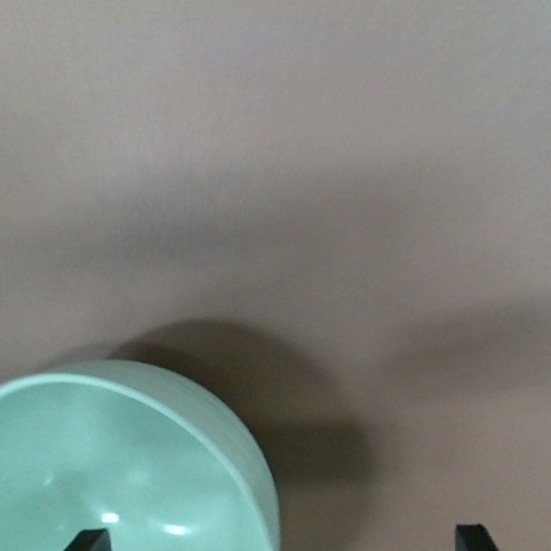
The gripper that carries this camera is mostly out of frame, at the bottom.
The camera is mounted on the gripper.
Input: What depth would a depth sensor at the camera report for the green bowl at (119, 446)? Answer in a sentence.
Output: The green bowl sits 25.3 cm from the camera.
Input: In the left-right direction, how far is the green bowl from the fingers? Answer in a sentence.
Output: Relative to the jaws, the side-to-side position of the green bowl is 7.8 cm to the left.
